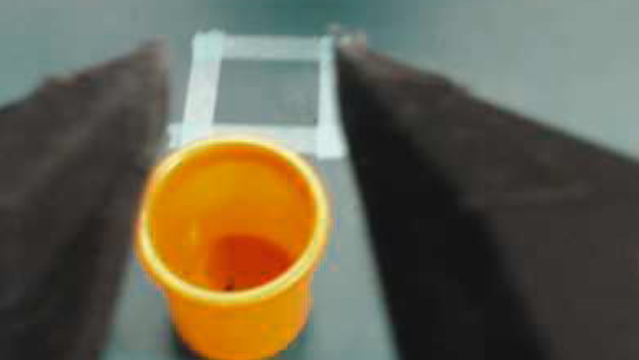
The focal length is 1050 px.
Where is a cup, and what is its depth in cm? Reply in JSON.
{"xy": [234, 222], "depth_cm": 35.4}
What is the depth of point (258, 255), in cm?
35.7
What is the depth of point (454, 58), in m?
0.413
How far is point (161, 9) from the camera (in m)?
0.440
